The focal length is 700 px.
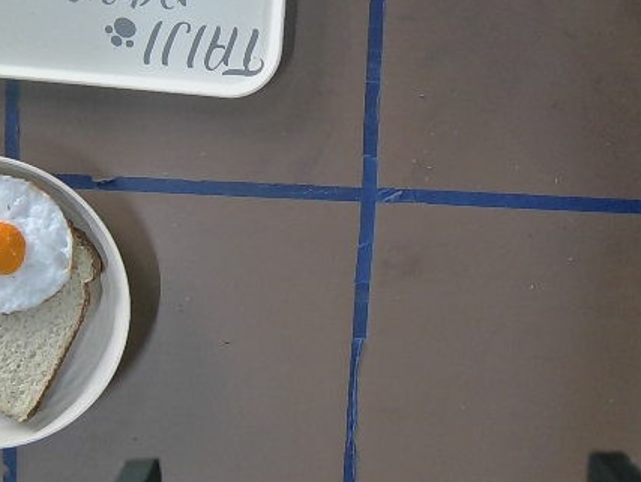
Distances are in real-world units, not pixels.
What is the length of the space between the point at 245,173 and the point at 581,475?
0.322 m

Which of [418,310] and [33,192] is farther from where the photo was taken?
[418,310]

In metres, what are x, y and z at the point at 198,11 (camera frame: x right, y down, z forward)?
(-0.081, -0.153, 0.459)

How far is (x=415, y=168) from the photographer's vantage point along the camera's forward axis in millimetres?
476

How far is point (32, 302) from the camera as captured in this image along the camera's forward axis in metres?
0.460

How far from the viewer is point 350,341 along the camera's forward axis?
0.493m

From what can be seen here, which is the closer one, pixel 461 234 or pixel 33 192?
pixel 33 192

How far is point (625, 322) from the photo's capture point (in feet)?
1.613

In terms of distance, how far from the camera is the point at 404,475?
0.506 m

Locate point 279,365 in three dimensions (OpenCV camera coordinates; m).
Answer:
(-0.029, 0.088, 0.494)

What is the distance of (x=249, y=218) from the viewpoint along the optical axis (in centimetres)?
48.0

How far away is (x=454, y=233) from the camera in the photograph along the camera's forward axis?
0.483 meters

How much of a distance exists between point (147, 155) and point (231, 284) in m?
0.105

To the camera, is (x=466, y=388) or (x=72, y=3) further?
(x=466, y=388)

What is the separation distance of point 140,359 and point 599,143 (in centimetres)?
35.0

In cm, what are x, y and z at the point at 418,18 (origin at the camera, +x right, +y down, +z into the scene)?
(6.5, -14.8, 46.2)

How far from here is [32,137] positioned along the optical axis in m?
0.472

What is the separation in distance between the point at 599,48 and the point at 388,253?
19.8 cm

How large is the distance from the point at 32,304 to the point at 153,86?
0.164m

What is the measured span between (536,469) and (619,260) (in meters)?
0.160

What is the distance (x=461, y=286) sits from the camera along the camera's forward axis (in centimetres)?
48.8
